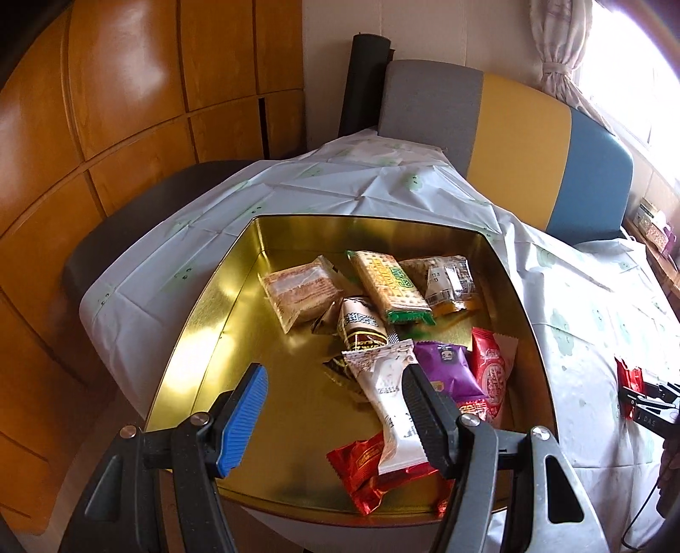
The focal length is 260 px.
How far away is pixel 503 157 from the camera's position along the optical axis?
2.280 feet

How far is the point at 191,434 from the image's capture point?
2.43 inches

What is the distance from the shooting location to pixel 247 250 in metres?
0.280

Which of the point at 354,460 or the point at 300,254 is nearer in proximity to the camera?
the point at 354,460

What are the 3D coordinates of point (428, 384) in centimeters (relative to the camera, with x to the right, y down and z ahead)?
(3.5, 3.3, 9.0)

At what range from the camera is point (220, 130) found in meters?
0.759

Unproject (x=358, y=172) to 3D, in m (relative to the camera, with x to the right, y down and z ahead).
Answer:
(0.047, -0.240, 0.465)

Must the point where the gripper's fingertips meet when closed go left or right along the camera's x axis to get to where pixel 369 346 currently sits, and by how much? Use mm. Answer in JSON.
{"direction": "right", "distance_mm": 26}

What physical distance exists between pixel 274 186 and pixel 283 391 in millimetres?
390

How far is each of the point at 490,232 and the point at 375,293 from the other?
0.870 feet

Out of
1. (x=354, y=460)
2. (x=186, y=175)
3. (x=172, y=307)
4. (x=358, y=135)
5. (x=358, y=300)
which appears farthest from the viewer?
(x=358, y=135)

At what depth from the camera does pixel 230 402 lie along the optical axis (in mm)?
81

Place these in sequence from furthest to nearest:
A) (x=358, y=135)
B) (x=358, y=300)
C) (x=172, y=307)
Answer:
(x=358, y=135), (x=172, y=307), (x=358, y=300)

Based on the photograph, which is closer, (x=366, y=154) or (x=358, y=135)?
(x=366, y=154)

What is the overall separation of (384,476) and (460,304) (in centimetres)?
16.3

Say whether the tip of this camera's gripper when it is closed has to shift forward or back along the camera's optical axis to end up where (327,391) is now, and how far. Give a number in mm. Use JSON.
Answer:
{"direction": "forward", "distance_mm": 66}

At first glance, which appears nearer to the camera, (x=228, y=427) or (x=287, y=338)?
(x=228, y=427)

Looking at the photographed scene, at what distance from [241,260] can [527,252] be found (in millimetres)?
402

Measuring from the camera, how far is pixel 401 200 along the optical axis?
16.08 inches

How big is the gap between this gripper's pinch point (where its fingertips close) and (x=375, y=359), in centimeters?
4.8

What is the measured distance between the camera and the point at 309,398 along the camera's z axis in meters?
0.193

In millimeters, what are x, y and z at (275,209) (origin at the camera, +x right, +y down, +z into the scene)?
(-94, -139, 395)

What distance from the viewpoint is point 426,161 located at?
0.581 meters

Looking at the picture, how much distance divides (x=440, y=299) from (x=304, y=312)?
4.88 inches

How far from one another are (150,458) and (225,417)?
31mm

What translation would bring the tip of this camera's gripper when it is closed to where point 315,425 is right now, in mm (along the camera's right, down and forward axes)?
(-13, 61, 47)

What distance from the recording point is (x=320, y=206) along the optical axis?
1.293ft
